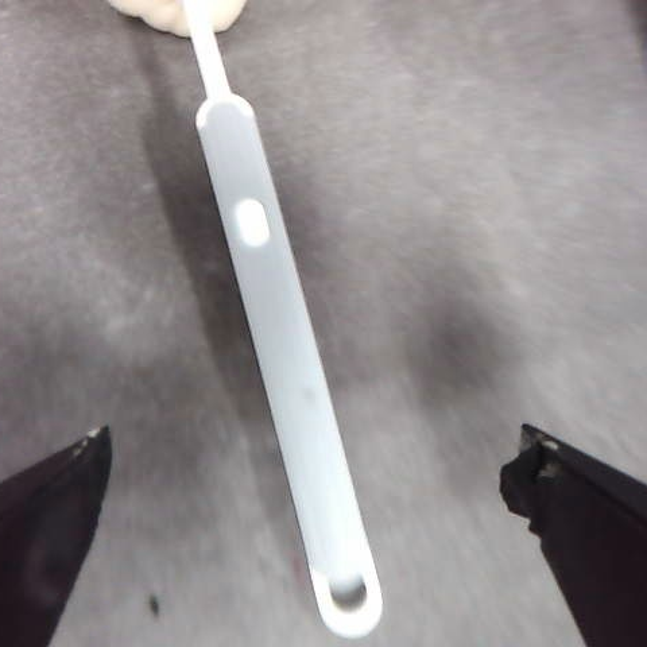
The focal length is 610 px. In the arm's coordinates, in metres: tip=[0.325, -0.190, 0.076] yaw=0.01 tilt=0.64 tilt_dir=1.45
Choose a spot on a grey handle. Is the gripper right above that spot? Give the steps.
Grey handle: at (285, 352)
Spot straight below the gripper: (297, 462)
Gap right in the image ≈ -0.005 m
Gap up in the image ≈ 0.032 m
Image right, in the arm's axes = (cos(yaw), sin(yaw)) = (cos(0.01), sin(0.01)) = (1.000, 0.010)
Image up, in the arm's axes = (-sin(yaw), cos(yaw)) = (-0.010, 1.000)
Move = gap right × image right + gap up × image up = -0.005 × (1.000, 0.010) + 0.032 × (-0.010, 1.000) = (-0.005, 0.032) m
Target = tip + move = (0.325, -0.190) + (-0.005, 0.032) = (0.320, -0.158) m
Distance to move = √((-0.005)² + 0.032²) = 0.032 m
Lined up (within 0.02 m)? 0.032 ≥ 0.02, so no
